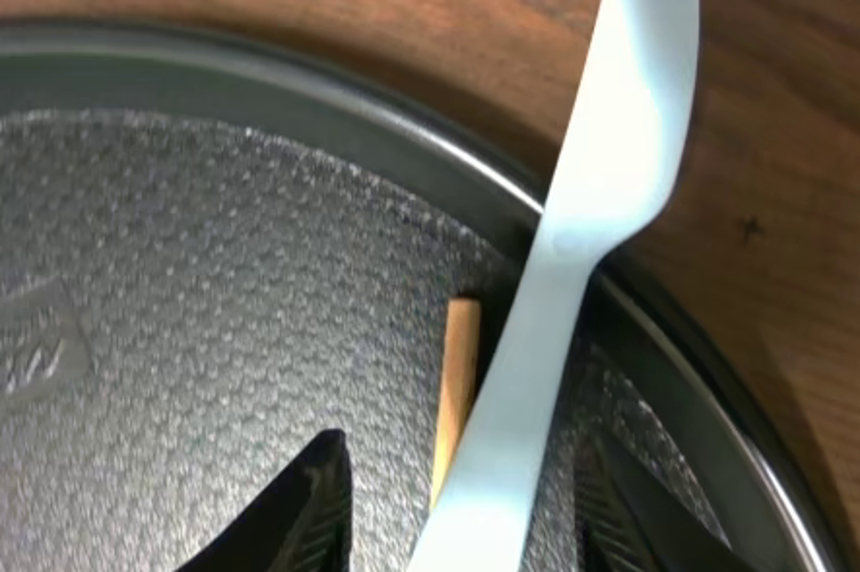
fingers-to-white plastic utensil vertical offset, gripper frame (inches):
up 1.4
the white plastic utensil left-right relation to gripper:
right
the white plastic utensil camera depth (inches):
4.8
